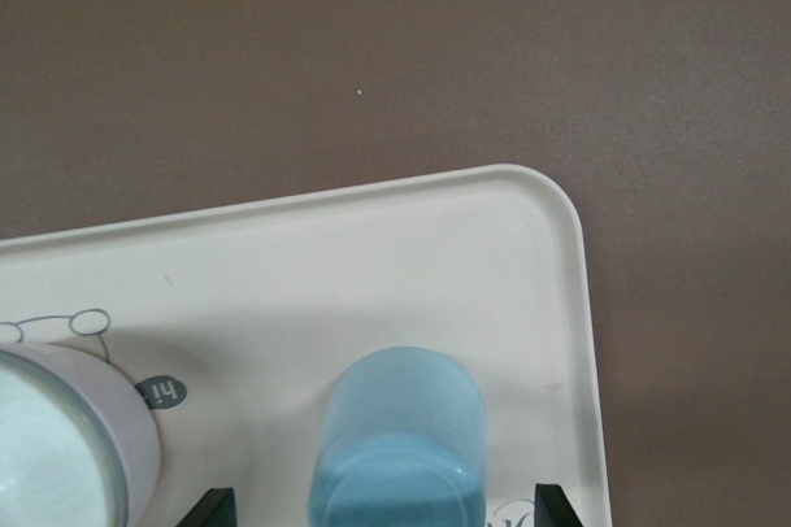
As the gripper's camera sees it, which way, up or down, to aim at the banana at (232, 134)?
can't see any banana

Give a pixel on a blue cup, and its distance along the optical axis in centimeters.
(395, 475), 14.6 cm

